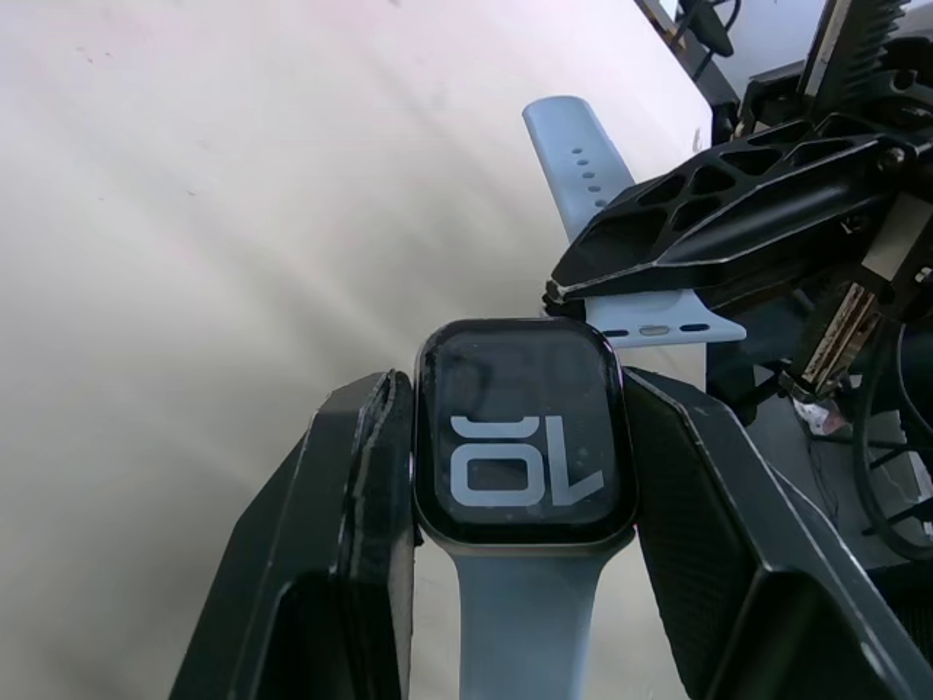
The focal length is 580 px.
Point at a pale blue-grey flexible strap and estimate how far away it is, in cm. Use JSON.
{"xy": [526, 605], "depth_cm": 8.5}
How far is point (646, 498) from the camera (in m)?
0.08
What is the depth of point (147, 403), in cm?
12.6
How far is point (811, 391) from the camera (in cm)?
15.1
